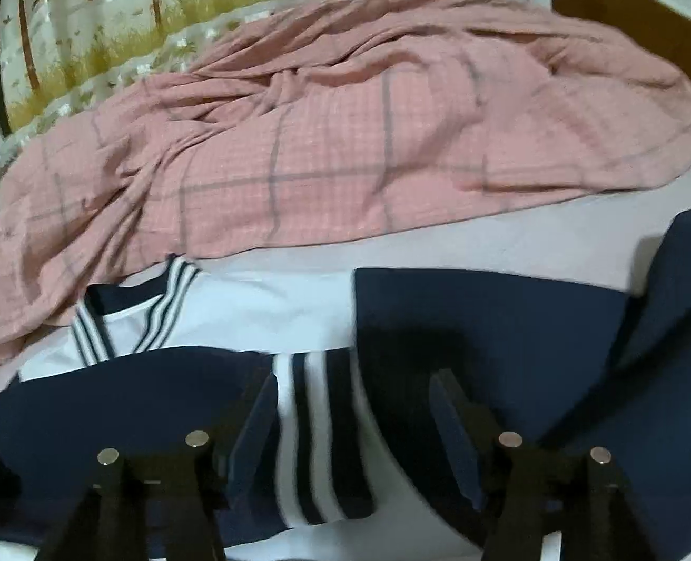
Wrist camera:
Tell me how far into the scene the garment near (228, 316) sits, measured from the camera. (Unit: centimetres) about 23.6cm
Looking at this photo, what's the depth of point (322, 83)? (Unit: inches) about 14.0in
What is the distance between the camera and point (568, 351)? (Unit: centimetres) about 16.5cm
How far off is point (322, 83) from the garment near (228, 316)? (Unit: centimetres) about 30.8cm
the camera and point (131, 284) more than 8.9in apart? yep
